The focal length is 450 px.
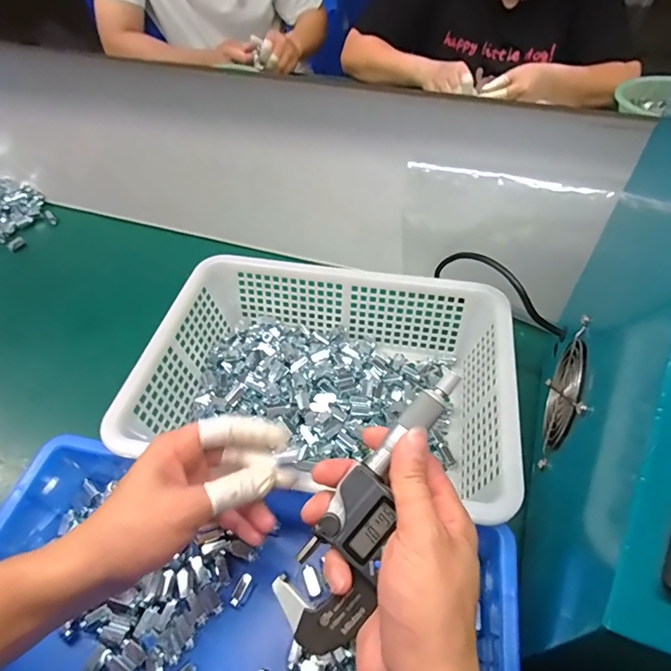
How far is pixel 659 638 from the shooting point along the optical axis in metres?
0.184

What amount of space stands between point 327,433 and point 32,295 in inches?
17.70

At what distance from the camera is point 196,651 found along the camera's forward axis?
1.039 feet

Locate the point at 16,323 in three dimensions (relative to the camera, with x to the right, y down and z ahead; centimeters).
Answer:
(-38.8, -1.5, 54.7)

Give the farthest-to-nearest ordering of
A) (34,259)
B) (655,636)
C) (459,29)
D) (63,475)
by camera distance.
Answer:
(459,29), (34,259), (63,475), (655,636)

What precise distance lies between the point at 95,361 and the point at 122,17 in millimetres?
894

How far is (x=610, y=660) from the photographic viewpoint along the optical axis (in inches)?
12.38

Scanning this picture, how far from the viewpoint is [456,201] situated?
44.5 cm

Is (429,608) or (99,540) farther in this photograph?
(99,540)

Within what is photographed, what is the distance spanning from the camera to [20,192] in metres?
0.681

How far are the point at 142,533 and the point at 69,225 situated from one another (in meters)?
0.591

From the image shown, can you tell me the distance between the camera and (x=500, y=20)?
2.943 feet

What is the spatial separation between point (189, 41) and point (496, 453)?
122.9 centimetres

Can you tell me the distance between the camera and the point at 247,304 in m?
0.502

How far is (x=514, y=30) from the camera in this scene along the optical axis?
0.899 metres

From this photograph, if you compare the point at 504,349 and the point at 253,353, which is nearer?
the point at 504,349

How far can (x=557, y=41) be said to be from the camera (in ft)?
2.914

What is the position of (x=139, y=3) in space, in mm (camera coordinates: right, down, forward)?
(-448, -760, 1029)

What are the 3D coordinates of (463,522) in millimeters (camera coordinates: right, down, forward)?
(68, 100, 239)

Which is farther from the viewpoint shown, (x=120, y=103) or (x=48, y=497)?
(x=120, y=103)

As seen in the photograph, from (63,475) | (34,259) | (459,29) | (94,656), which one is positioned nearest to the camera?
(94,656)

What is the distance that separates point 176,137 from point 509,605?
0.639 metres

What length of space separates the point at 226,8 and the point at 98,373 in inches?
37.72
